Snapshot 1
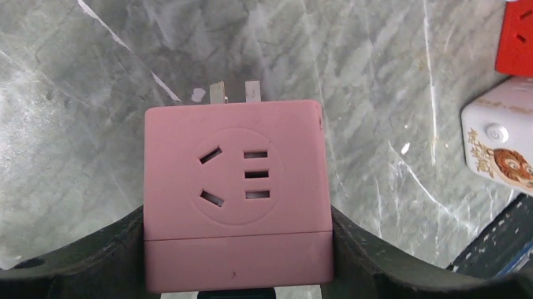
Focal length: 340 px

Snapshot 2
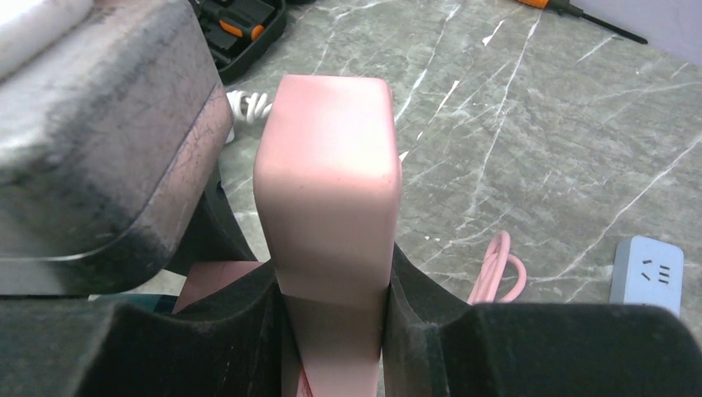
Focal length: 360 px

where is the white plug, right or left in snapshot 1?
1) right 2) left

1) right

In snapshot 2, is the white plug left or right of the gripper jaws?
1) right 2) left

1) right

